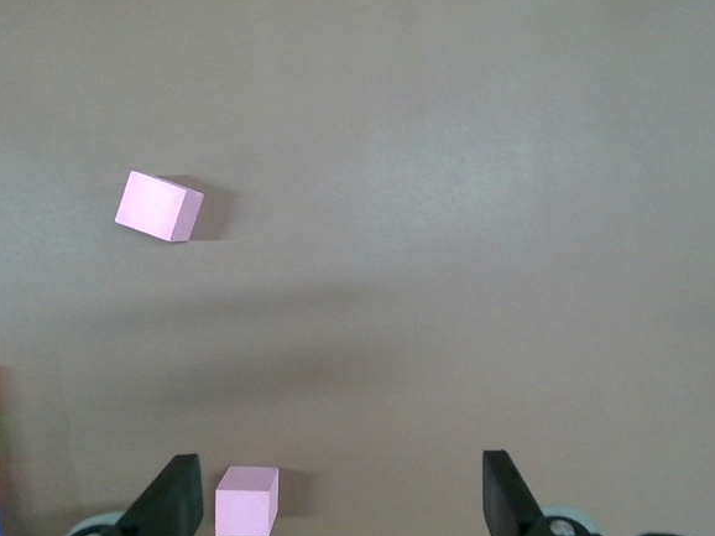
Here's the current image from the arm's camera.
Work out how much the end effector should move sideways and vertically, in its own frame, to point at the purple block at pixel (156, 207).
Left: 22.0 centimeters and up: 10.1 centimeters
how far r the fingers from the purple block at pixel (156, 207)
About 43.5 centimeters
